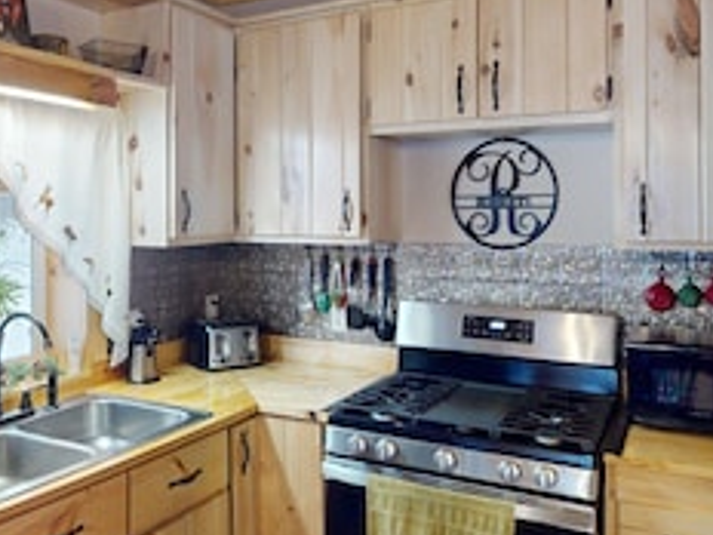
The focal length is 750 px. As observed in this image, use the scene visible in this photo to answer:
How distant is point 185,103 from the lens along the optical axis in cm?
271

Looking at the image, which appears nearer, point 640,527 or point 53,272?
point 640,527

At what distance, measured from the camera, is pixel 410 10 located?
8.73ft

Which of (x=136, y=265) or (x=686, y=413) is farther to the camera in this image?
(x=136, y=265)

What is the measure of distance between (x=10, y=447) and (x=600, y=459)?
169 cm

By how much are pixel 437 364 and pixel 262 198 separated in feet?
3.01

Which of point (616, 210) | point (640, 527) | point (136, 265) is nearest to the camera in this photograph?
point (640, 527)

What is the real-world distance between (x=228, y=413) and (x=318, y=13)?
1.47 metres

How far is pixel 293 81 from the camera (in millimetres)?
2858

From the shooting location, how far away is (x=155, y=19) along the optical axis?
265 cm

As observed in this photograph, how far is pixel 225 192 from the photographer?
9.55 feet

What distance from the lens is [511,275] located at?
2.78 metres

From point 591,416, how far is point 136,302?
1687mm

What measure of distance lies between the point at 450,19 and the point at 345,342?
126 centimetres

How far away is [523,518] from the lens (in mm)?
2042

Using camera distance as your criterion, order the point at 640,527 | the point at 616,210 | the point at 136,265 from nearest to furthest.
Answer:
the point at 640,527, the point at 616,210, the point at 136,265

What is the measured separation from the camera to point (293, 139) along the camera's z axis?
2.85m

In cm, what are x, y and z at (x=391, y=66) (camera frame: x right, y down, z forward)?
(11, -69, 269)

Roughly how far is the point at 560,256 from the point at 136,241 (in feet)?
4.96

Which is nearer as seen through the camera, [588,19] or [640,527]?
[640,527]

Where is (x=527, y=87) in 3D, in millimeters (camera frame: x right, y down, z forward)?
(528, -560, 2487)

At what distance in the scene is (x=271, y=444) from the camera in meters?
2.47

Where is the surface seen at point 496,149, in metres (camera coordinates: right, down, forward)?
(0.49, -0.42, 2.83)
